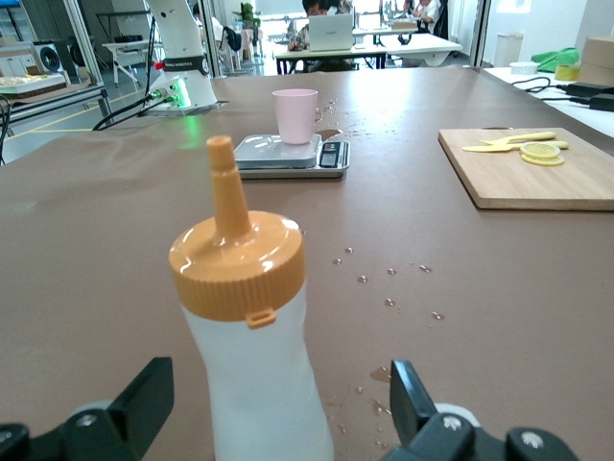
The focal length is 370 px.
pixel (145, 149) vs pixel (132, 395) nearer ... pixel (132, 395)
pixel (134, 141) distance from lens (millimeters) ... 863
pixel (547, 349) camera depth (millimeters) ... 286
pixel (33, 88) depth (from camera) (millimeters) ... 1684
